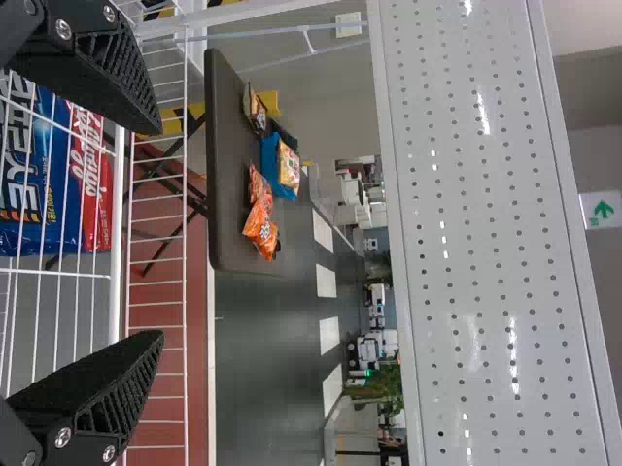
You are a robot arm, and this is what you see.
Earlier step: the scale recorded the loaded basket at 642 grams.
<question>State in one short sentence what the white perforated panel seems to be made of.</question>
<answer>The white perforated panel seems to be made of painted metal.</answer>
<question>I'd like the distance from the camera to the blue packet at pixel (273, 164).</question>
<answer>162.1 cm</answer>
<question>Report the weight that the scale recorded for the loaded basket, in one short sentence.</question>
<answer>The scale recorded 642 grams for the loaded basket.</answer>
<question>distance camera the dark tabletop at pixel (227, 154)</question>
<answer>130.0 cm</answer>
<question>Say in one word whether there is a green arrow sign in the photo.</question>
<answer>Yes</answer>
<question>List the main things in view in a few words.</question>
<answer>Snack packets, dark table, white wire rack, perforated panel, black gripper fingers, green arrow sign</answer>
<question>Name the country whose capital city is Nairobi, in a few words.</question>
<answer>Kenya, in East Africa</answer>
